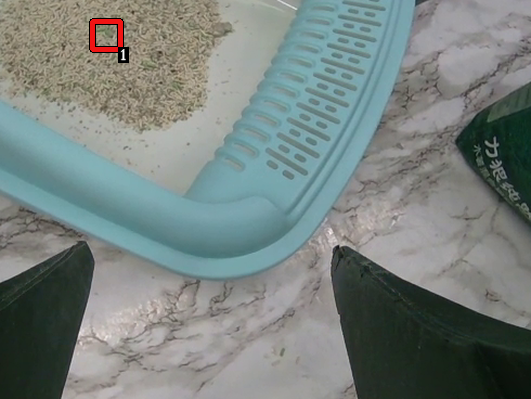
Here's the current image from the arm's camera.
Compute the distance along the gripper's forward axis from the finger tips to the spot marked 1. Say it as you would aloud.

twelve inches

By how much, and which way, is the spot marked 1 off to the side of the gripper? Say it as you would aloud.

left four inches

